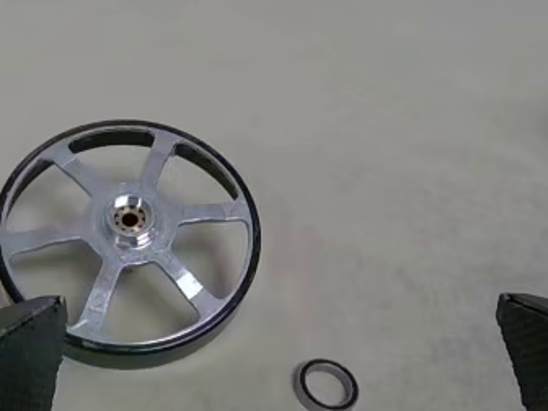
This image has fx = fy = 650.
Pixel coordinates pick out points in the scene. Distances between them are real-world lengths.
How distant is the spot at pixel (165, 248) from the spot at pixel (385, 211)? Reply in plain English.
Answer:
The spot at pixel (385, 211) and the spot at pixel (165, 248) sit about 11.4 centimeters from each other.
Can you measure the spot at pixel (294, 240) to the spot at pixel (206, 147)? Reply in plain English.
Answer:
The straight-line distance between the spot at pixel (294, 240) and the spot at pixel (206, 147) is 5.4 centimeters.
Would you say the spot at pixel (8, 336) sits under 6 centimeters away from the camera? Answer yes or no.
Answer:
no
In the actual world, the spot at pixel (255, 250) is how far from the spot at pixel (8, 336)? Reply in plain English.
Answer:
Between the spot at pixel (255, 250) and the spot at pixel (8, 336), the distance is 12.6 centimeters.
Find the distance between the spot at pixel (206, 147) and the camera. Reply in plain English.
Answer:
From the lens, the spot at pixel (206, 147) is about 21.4 centimeters away.
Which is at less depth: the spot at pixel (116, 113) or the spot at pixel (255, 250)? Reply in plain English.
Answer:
Looking at the spot at pixel (116, 113) and the spot at pixel (255, 250), what sits nearer the lens is the spot at pixel (255, 250).
